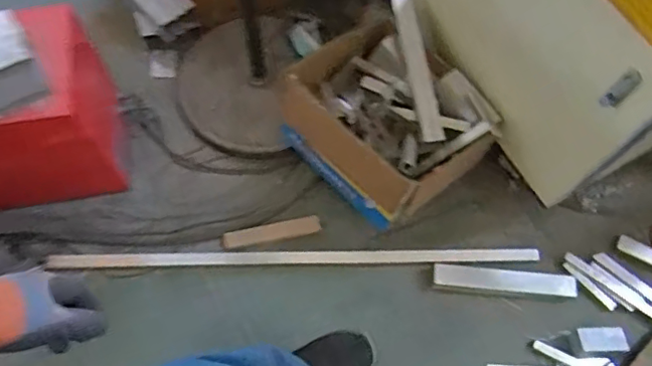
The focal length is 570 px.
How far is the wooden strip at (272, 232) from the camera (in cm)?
125.5
